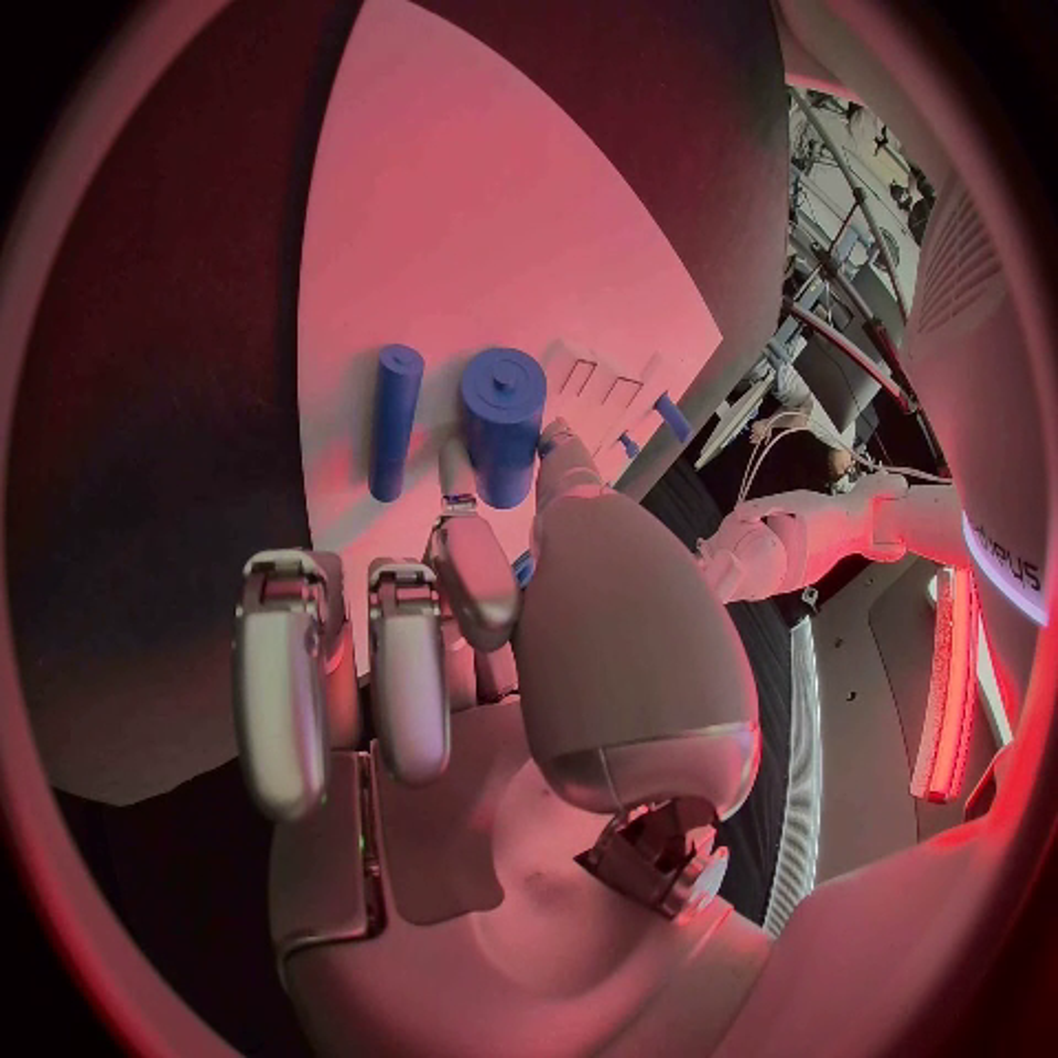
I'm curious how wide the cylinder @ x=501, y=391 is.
2.8 cm, roughly.
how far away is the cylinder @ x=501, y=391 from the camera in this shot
Around 10.4 cm.
